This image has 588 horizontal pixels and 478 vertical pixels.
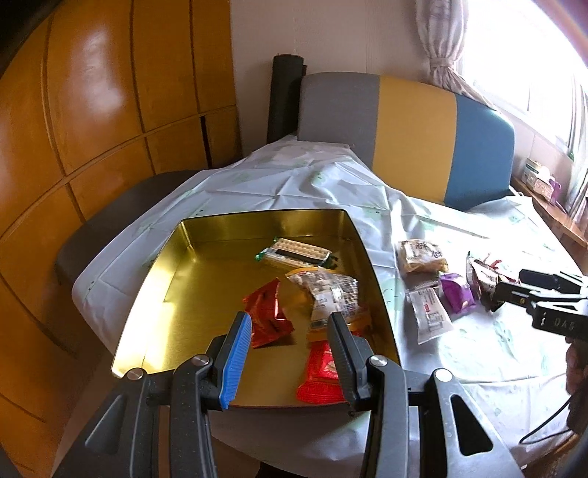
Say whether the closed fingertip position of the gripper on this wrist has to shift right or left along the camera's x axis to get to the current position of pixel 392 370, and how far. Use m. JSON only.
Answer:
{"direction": "right", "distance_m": 0.036}

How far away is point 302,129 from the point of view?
96.2 centimetres

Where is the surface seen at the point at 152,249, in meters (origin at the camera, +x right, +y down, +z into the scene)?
(-0.260, -0.014, 0.376)

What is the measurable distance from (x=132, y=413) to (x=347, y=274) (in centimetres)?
29.3

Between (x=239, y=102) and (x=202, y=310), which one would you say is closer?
(x=202, y=310)

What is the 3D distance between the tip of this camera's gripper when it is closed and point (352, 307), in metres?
0.111

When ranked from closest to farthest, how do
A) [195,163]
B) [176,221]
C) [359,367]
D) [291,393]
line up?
[359,367]
[291,393]
[176,221]
[195,163]

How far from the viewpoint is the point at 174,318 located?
0.860 feet

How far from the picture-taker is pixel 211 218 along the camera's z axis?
13.81 inches

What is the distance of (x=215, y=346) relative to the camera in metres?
0.088

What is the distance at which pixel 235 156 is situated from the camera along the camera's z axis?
4.496 ft

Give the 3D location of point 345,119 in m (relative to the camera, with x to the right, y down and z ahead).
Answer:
(0.259, -0.625, 0.870)

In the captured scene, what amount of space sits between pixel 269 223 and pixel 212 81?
1.160 m

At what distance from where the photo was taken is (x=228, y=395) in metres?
0.067

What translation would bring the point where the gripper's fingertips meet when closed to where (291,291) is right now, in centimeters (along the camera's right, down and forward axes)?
(0.4, 1.0, 16.0)

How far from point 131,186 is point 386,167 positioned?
1100 millimetres

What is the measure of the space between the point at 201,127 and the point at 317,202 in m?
0.954

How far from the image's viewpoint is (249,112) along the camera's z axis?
4.107 feet

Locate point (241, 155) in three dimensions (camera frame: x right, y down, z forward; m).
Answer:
(-0.327, -0.700, 1.423)

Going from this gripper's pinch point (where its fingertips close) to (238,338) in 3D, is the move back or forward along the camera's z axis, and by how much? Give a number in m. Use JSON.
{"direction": "back", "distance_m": 0.039}

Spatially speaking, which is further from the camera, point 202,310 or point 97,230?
point 97,230

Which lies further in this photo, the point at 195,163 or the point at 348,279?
the point at 195,163

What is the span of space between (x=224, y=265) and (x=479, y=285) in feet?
1.274

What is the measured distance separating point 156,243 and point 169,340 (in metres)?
0.228

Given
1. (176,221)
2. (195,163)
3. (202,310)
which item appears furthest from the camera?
(195,163)

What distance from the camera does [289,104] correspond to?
0.979 metres

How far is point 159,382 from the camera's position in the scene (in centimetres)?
6.5
